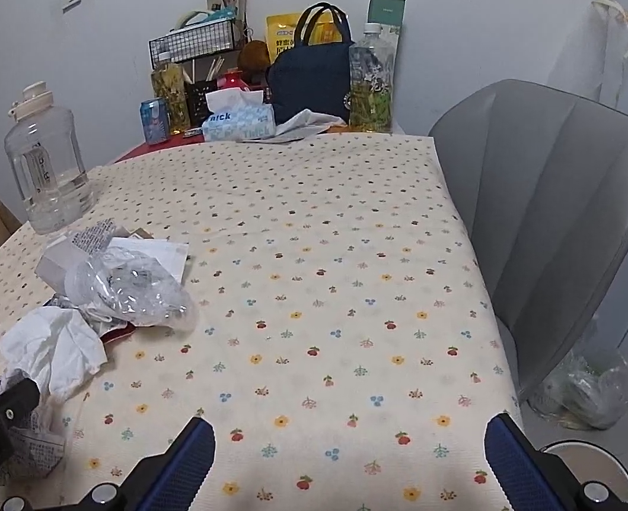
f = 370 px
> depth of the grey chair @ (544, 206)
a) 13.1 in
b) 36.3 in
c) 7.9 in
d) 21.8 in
d
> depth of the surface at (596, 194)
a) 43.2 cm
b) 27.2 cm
a
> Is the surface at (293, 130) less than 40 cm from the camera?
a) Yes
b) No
b
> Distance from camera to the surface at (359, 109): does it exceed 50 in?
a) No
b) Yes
a
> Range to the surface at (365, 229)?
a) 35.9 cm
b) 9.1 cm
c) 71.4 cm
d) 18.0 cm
a
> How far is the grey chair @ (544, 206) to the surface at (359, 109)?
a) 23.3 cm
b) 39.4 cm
b
